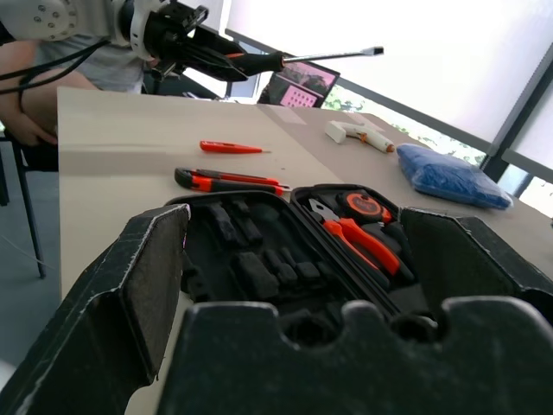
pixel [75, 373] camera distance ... 2 inches
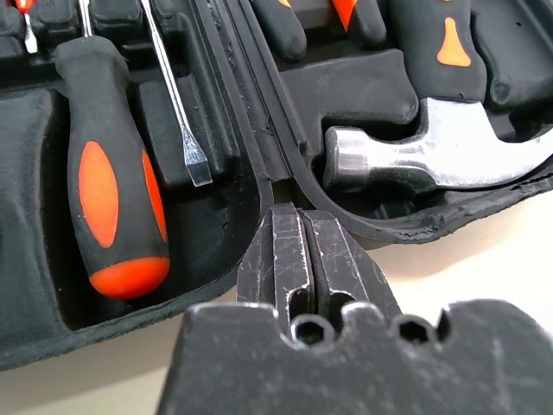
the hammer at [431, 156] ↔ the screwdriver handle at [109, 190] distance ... 4 inches
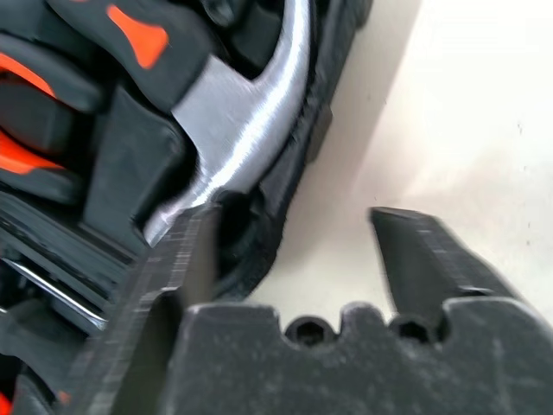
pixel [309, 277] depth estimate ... 5 inches
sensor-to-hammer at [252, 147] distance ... 4 inches
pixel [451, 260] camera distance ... 3 inches
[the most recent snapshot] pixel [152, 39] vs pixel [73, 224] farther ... pixel [73, 224]
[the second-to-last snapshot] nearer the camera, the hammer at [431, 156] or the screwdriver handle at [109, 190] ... the screwdriver handle
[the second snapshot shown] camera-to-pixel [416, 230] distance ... 4 inches
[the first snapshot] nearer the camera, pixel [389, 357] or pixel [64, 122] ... pixel [389, 357]
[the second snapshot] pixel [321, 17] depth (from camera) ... 6 inches
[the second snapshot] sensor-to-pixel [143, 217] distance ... 4 inches
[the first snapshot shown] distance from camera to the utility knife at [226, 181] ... 17 inches
